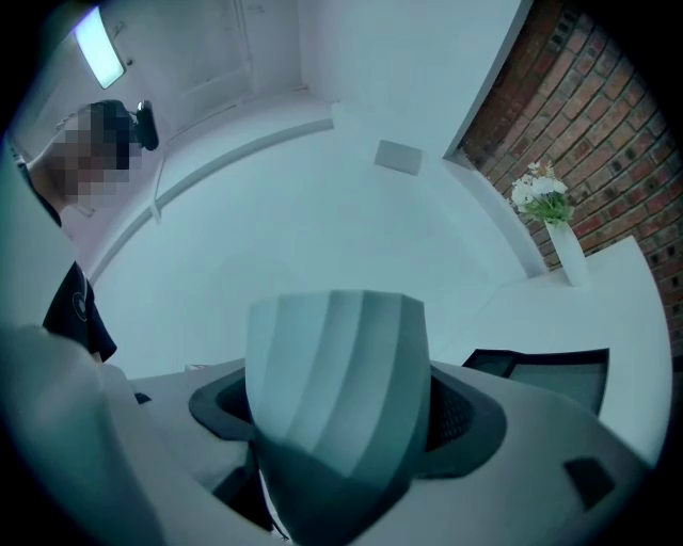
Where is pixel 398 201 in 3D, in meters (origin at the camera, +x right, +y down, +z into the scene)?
(0.253, -0.332, 0.661)

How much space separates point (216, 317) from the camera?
0.48 metres

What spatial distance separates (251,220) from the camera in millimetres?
602

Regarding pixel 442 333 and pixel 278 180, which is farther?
pixel 278 180

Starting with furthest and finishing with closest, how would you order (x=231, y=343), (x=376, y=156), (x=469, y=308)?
1. (x=376, y=156)
2. (x=469, y=308)
3. (x=231, y=343)

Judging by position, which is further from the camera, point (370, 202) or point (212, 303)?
point (370, 202)

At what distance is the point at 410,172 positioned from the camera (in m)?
0.69

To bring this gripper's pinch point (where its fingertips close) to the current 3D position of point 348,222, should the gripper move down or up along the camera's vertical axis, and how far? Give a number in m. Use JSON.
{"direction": "up", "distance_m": 0.261}

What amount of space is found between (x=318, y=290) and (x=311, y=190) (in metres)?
0.45

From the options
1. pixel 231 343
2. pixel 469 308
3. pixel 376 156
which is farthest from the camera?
pixel 376 156

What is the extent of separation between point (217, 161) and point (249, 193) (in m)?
0.39

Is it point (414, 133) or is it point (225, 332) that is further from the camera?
point (414, 133)

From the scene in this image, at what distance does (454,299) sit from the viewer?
0.54 meters

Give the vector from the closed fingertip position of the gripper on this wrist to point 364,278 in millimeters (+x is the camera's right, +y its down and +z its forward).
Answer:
(85, -39, 447)

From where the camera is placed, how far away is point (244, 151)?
28.28 inches

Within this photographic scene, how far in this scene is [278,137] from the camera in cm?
74.2

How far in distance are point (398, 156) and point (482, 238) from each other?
1.730ft

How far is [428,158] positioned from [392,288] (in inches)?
24.26

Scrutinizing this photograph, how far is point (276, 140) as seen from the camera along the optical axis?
75.5 cm

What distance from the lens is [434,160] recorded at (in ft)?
1.86

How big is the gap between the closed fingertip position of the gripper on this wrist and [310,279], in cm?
45.1

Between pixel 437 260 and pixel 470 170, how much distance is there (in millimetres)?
484

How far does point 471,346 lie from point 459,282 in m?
0.26

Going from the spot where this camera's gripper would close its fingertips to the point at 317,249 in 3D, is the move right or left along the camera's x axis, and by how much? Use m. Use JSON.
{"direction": "left", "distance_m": 0.083}

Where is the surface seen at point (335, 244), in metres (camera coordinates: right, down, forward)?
(-0.024, -0.112, 0.585)

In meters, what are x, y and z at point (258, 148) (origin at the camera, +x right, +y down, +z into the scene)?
(-0.491, -0.746, 0.742)

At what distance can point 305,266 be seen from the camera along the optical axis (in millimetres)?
557
